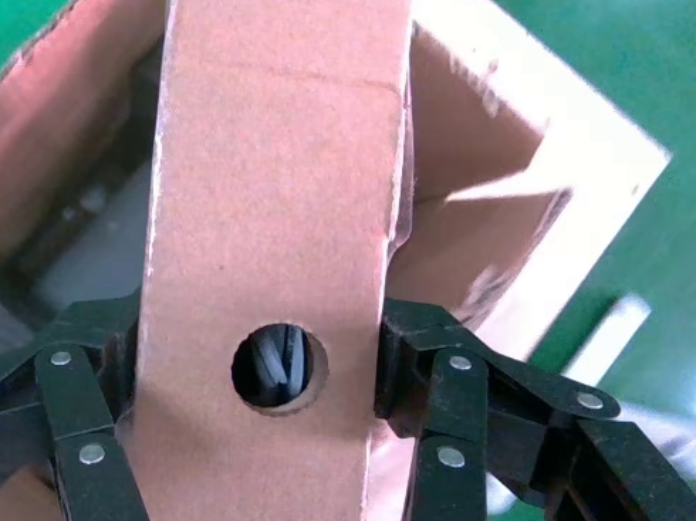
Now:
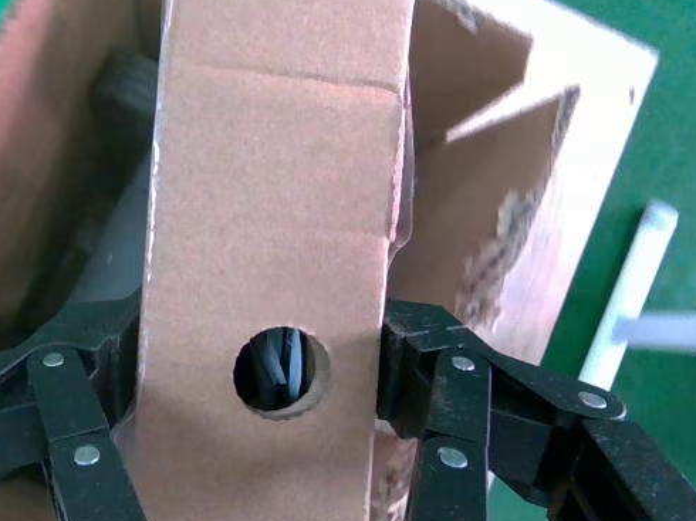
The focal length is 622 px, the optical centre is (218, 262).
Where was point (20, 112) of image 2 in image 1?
[66, 79]
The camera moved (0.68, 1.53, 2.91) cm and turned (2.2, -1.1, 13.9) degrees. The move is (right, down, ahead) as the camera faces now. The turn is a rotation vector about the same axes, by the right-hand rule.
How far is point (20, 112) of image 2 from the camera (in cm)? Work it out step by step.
Same point in image 1: (66, 79)
Lens distortion: small
Without the rotation = (66, 79) rotated by (-2.2, 1.1, -13.9) degrees = (44, 145)
Shift in y = 145 - 112 = 33 px
Pixels from centre = 145 - 262 = -117 px
Depth = (focal length · move down - pixels from centre · move ahead) / shift = (622 · 1.53 - (-117) · 2.91) / 33 = (951.66 - (-340.47)) / 33 = 1292.13 / 33 = 39.2 cm
